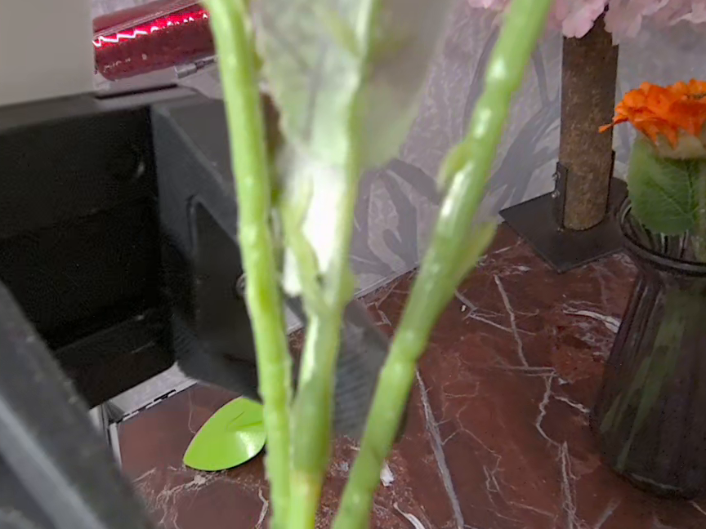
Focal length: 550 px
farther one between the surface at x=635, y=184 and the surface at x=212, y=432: the surface at x=212, y=432
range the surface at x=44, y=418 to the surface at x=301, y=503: 0.033m
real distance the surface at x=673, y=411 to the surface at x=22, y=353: 0.429m
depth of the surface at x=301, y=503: 0.066m
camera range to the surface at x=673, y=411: 0.398m
